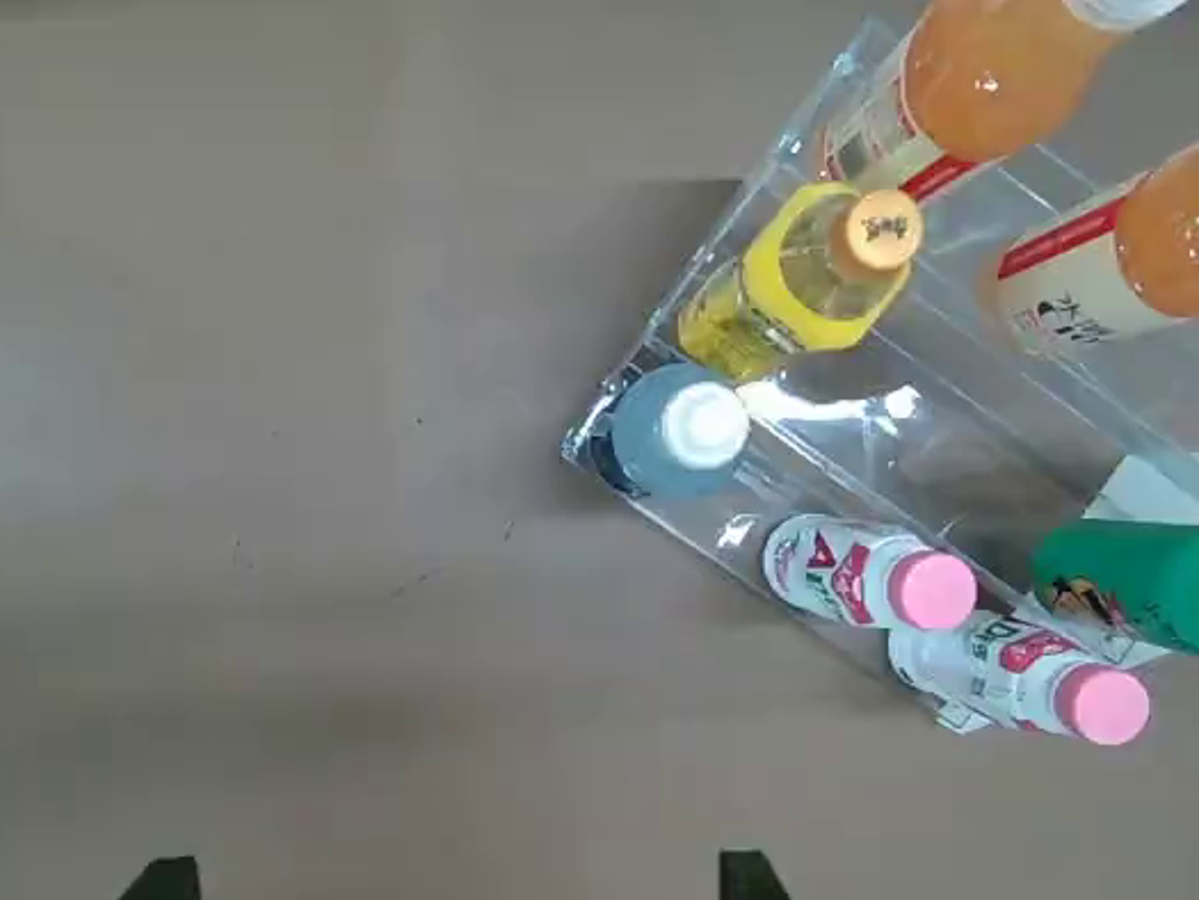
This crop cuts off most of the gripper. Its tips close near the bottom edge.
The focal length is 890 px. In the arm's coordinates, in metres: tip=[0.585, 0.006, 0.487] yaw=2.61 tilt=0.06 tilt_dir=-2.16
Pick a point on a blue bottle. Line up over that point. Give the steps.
Blue bottle: at (679, 426)
Where the gripper would land: (505, 588)
Gap right in the picture ≈ 0.084 m
Gap up in the picture ≈ 0.097 m
Picture right, in the arm's axes = (cos(yaw), sin(yaw)) = (cos(2.61), sin(2.61)) = (-0.862, 0.507)
Picture up, in the arm's axes = (-sin(yaw), cos(yaw)) = (-0.507, -0.862)
Move = gap right × picture right + gap up × picture up = 0.084 × (-0.862, 0.507) + 0.097 × (-0.507, -0.862) = (-0.122, -0.041) m
New position = tip + move = (0.585, 0.006) + (-0.122, -0.041) = (0.463, -0.035) m
Distance to move = √((-0.122)² + (-0.041)²) = 0.129 m
Lined up before moving (within 0.02 m)? 0.129 ≥ 0.02, so no
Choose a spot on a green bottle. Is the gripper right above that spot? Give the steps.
Green bottle: at (1161, 581)
Where the gripper would land: (505, 588)
Gap right in the picture ≈ 0.328 m
Gap up in the picture ≈ 0.021 m
Picture right, in the arm's axes = (cos(yaw), sin(yaw)) = (cos(2.61), sin(2.61)) = (-0.862, 0.507)
Picture up, in the arm's axes = (-sin(yaw), cos(yaw)) = (-0.507, -0.862)
Move = gap right × picture right + gap up × picture up = 0.328 × (-0.862, 0.507) + 0.021 × (-0.507, -0.862) = (-0.293, 0.148) m
New position = tip + move = (0.585, 0.006) + (-0.293, 0.148) = (0.292, 0.154) m
Distance to move = √((-0.293)² + 0.148²) = 0.328 m
Lined up (within 0.02 m)? 0.328 ≥ 0.02, so no
